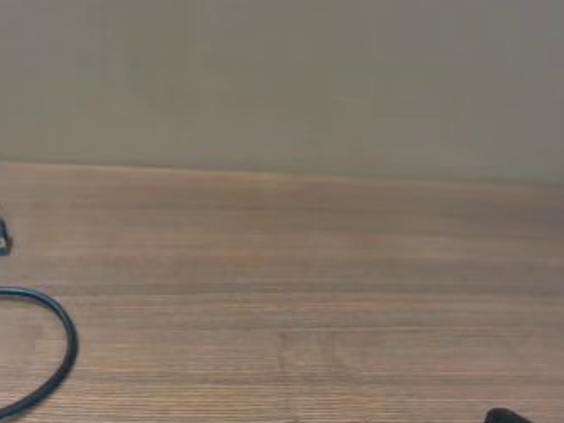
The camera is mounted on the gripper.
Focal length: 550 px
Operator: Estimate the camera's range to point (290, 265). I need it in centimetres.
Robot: That's 46 cm.
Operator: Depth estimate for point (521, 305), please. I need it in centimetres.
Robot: About 45 cm.
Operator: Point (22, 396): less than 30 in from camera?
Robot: yes
